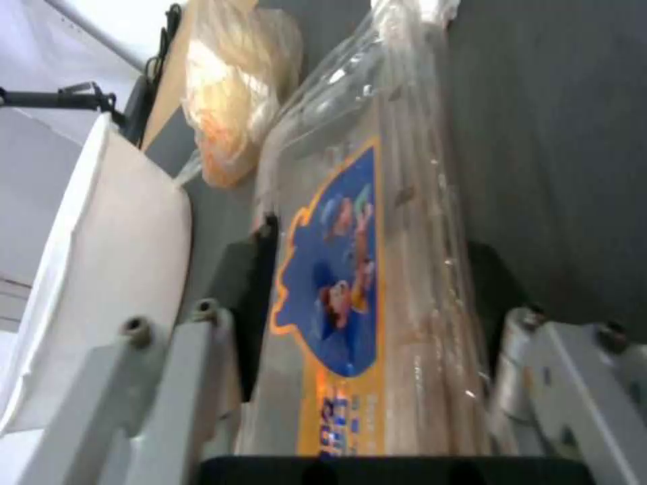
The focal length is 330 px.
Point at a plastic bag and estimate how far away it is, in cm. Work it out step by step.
Position in the image: (243, 56)
Endpoints: (186, 86), (281, 101)
Size in the image = sqrt((281 - 186)^2 + (101 - 86)^2) = 96 px
True size: about 6.9 cm
Distance from the camera = focal length * true size / size in the image = 330 * 6.9 / 96 = 23.7 cm
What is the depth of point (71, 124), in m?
1.01
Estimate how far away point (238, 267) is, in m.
0.11
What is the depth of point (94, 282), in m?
0.23
